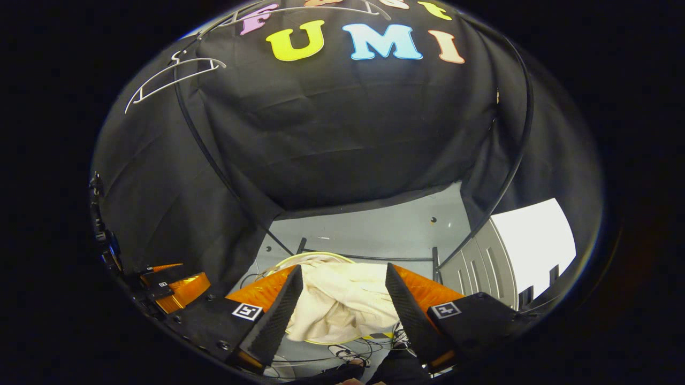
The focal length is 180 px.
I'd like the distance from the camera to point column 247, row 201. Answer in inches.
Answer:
41.5 inches
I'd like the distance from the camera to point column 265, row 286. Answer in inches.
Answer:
3.8 inches
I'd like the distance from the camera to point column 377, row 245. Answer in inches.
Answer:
42.2 inches
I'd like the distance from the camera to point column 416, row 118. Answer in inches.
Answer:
30.7 inches
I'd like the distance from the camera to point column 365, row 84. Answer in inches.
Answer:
25.0 inches
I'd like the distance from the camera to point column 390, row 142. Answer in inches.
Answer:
35.6 inches
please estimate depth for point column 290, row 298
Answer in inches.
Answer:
3.9 inches
